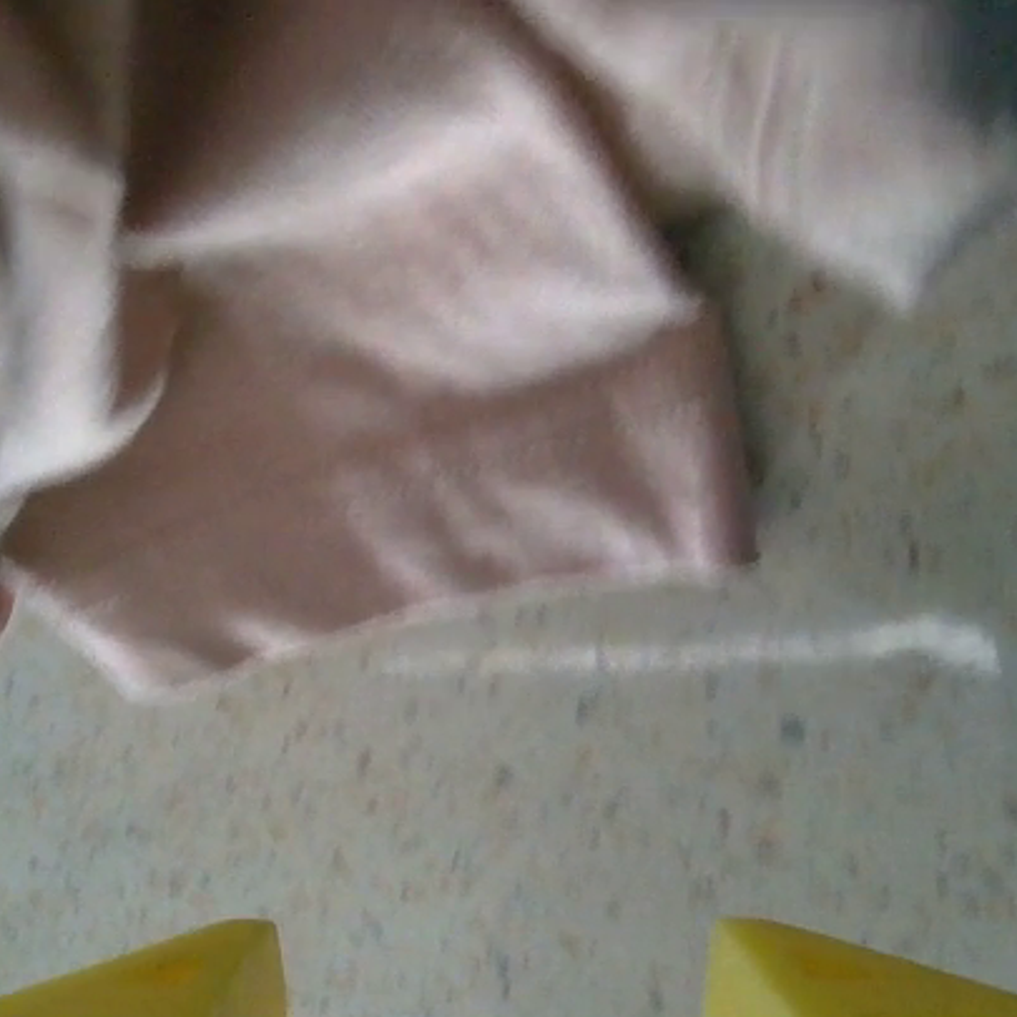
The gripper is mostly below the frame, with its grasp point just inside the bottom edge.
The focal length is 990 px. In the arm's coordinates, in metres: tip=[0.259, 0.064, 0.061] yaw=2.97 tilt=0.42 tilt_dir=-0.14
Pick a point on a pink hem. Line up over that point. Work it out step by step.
Pink hem: at (425, 468)
Where the gripper would land: (645, 692)
Offset right in the picture ≈ -0.031 m
Offset up in the picture ≈ 0.029 m
Picture right, in the arm's axes = (cos(yaw), sin(yaw)) = (cos(2.97), sin(2.97)) = (-0.985, 0.171)
Picture up, in the arm's axes = (-sin(yaw), cos(yaw)) = (-0.171, -0.985)
Move = offset right * picture right + offset up * picture up = -0.031 * (-0.985, 0.171) + 0.029 * (-0.171, -0.985) = (0.026, -0.034) m
Target = tip + move = (0.259, 0.064) + (0.026, -0.034) = (0.285, 0.030) m
Distance to move = sqrt(0.026^2 + (-0.034)^2) = 0.043 m
Already lined up (within 0.02 m)? 0.043 >= 0.02, so no
